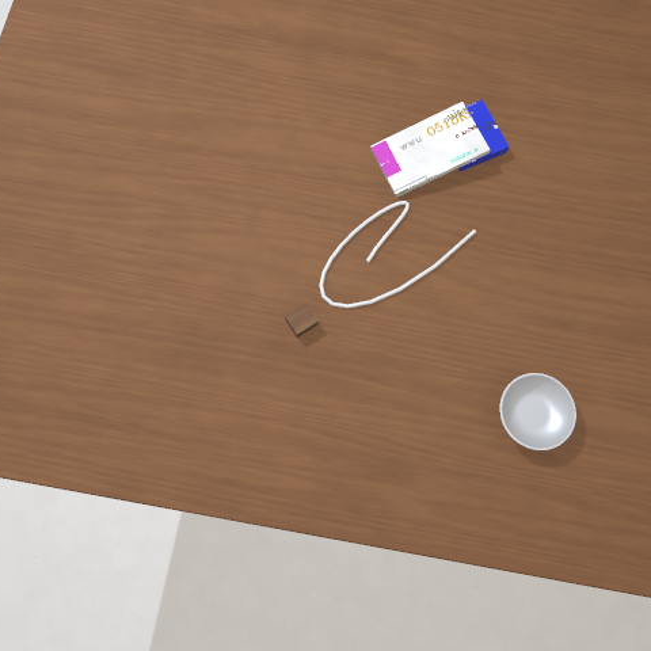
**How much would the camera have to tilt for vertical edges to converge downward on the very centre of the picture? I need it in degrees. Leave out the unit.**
15

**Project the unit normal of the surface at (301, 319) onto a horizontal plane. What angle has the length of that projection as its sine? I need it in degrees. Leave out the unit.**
1

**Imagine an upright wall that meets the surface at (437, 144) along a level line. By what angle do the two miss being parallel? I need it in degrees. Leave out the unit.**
80

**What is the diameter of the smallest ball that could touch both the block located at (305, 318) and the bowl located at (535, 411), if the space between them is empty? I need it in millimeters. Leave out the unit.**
263

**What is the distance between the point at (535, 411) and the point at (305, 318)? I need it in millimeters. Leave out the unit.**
335

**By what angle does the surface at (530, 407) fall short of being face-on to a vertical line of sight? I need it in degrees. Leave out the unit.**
0

